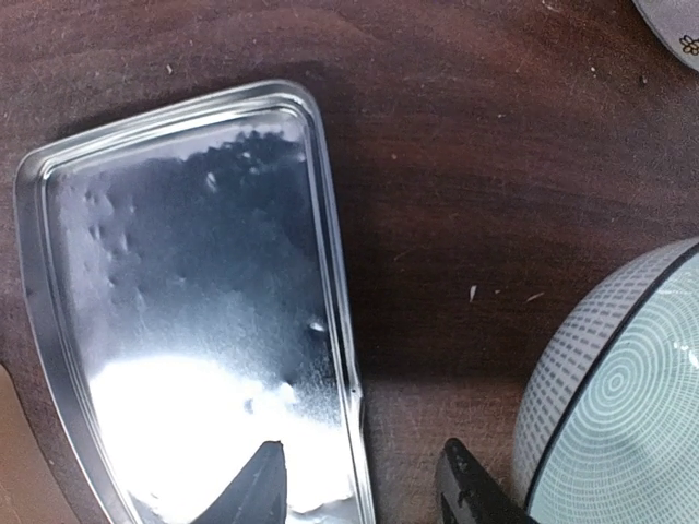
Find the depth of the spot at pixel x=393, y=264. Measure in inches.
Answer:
4.5 in
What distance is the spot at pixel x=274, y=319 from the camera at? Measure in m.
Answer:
0.115 m
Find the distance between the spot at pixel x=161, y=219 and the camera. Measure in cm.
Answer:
11.1 cm
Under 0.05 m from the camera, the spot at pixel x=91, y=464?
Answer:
no
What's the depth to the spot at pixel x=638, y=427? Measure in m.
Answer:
0.104 m
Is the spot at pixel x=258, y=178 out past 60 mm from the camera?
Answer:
yes
